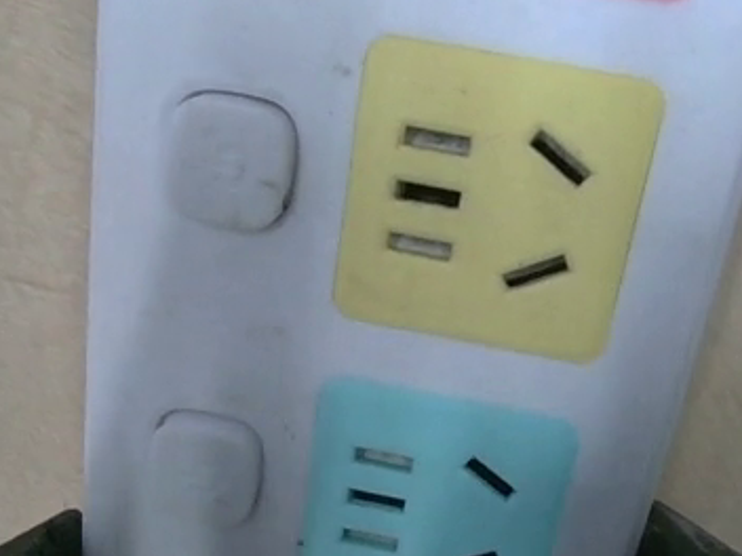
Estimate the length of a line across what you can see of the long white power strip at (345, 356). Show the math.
Physical size ≈ 7.7 cm
Endpoints: (89, 350), (689, 366)
Apparent size = sqrt((689 - 89)^2 + (366 - 350)^2) = 600 px
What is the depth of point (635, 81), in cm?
10.1
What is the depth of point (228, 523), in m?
0.125
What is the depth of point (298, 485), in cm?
12.2
